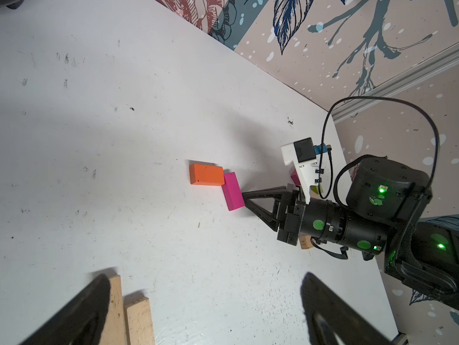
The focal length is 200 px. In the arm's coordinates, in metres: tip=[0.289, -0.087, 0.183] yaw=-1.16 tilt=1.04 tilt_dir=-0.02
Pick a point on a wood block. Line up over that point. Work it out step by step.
Wood block: pixel (138, 310)
Going straight down, the gripper lands at: (118, 273)
Offset right in the picture ≈ 0.023 m
Offset up in the picture ≈ -0.034 m
Picture right, in the arm's axes = (cos(yaw), sin(yaw)) = (cos(-1.16), sin(-1.16)) = (0.399, -0.917)
Picture up, in the arm's axes = (-sin(yaw), cos(yaw)) = (0.917, 0.399)
Move = offset right · picture right + offset up · picture up = 0.023 · (0.399, -0.917) + (-0.034) · (0.917, 0.399) = (-0.022, -0.035) m
Goal = tip + move = (0.289, -0.087) + (-0.022, -0.035) = (0.267, -0.122) m
Distance to move = √((-0.022)² + (-0.035)²) = 0.041 m
Lined up to begin with (within 0.02 m)? 0.041 ≥ 0.02, so no
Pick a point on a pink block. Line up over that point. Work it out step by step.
Pink block: pixel (231, 189)
Going straight down, the gripper lands at: (118, 273)
Offset right in the picture ≈ 0.161 m
Offset up in the picture ≈ 0.119 m
Picture right, in the arm's axes = (cos(yaw), sin(yaw)) = (cos(-1.16), sin(-1.16)) = (0.399, -0.917)
Picture up, in the arm's axes = (-sin(yaw), cos(yaw)) = (0.917, 0.399)
Move = offset right · picture right + offset up · picture up = 0.161 · (0.399, -0.917) + 0.119 · (0.917, 0.399) = (0.173, -0.100) m
Goal = tip + move = (0.289, -0.087) + (0.173, -0.100) = (0.462, -0.187) m
Distance to move = √(0.173² + (-0.100)²) = 0.200 m
Lined up to begin with (within 0.02 m)? 0.200 ≥ 0.02, so no
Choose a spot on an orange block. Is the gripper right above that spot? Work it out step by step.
Orange block: pixel (206, 175)
Going straight down, the gripper lands at: (118, 273)
Offset right in the picture ≈ 0.108 m
Offset up in the picture ≈ 0.132 m
Picture right, in the arm's axes = (cos(yaw), sin(yaw)) = (cos(-1.16), sin(-1.16)) = (0.399, -0.917)
Picture up, in the arm's axes = (-sin(yaw), cos(yaw)) = (0.917, 0.399)
Move = offset right · picture right + offset up · picture up = 0.108 · (0.399, -0.917) + 0.132 · (0.917, 0.399) = (0.164, -0.046) m
Goal = tip + move = (0.289, -0.087) + (0.164, -0.046) = (0.453, -0.133) m
Distance to move = √(0.164² + (-0.046)²) = 0.170 m
Lined up (within 0.02 m)? 0.170 ≥ 0.02, so no
